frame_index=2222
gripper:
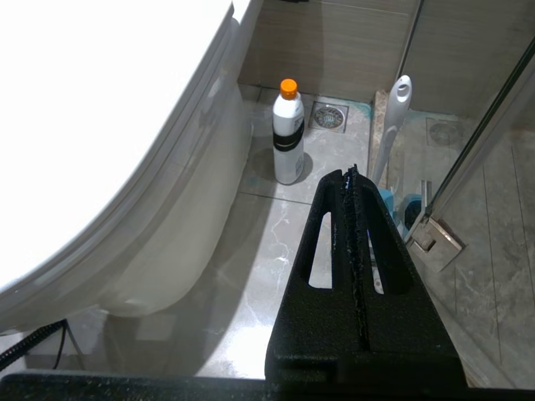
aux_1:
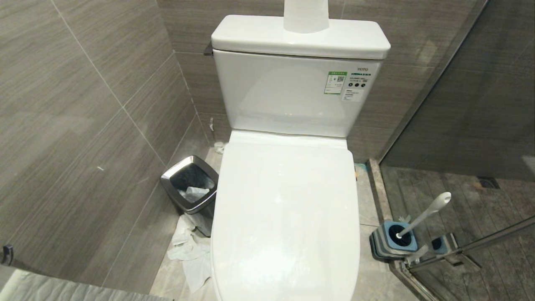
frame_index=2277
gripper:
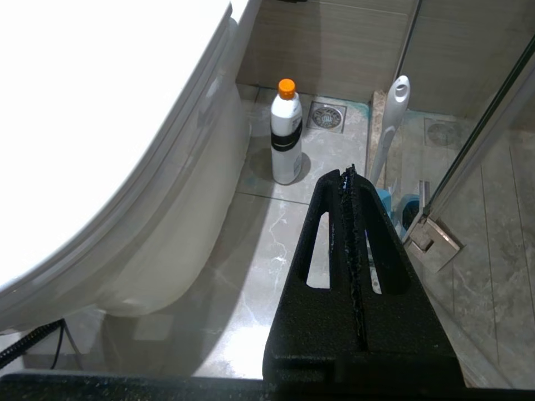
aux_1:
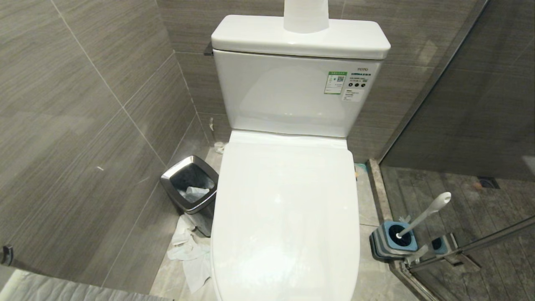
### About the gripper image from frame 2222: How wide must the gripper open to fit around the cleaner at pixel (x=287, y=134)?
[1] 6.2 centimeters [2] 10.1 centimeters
[1]

